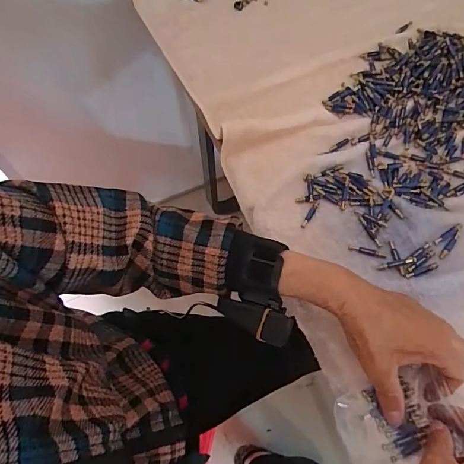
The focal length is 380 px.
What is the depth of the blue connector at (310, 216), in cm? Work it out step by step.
Edges: (318, 200), (302, 228)
Physical size ~ 3.7 cm
Size in the image = sqrt((318 - 302)**2 + (228 - 200)**2) = 32 px
Distance = focal length * physical size / size in the image = 380 * 3.7 / 32 = 43.9 cm
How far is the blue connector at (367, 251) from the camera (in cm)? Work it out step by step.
Edges: (347, 246), (386, 256)
Physical size ~ 4.3 cm
Size in the image = sqrt((386 - 347)**2 + (256 - 246)**2) = 40 px
Distance = focal length * physical size / size in the image = 380 * 4.3 / 40 = 40.9 cm
